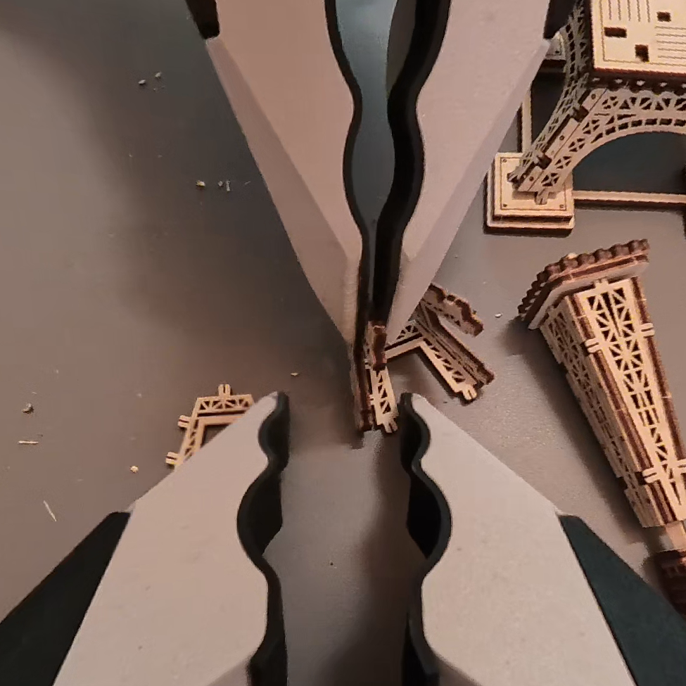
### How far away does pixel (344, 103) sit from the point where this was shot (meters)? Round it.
~0.11 m.

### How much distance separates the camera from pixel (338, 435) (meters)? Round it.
~0.15 m.

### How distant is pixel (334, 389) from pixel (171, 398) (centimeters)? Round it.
~5 cm.

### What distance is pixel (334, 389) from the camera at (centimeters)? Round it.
~16 cm.

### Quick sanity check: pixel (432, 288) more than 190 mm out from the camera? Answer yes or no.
No.

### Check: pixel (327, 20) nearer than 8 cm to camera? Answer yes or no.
No.

